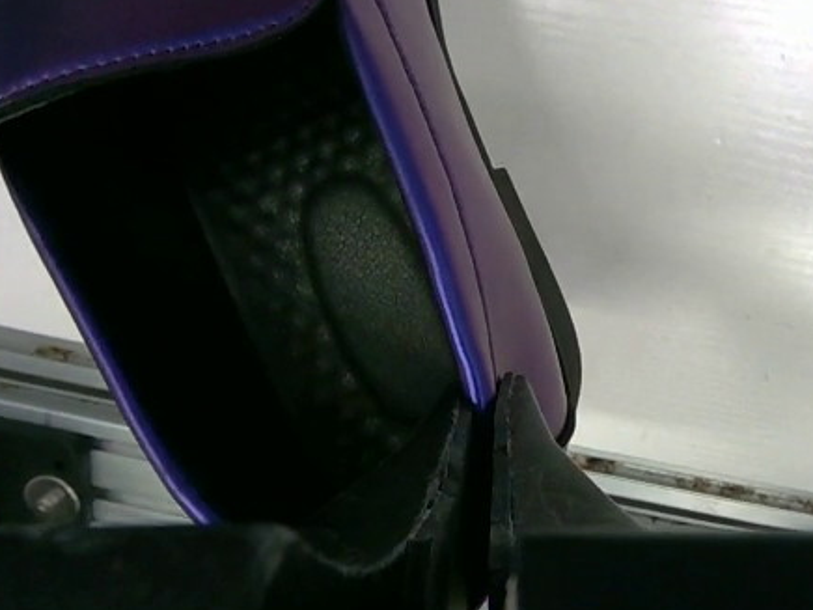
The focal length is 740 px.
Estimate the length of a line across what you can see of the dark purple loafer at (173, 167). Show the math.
True size: about 9.3 cm
Opposite edges: (25, 221), (449, 68)
Size in the image = sqrt((449 - 25)^2 + (221 - 68)^2) = 451 px
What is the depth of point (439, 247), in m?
0.13
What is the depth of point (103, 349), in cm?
15.1
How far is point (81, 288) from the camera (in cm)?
15.2
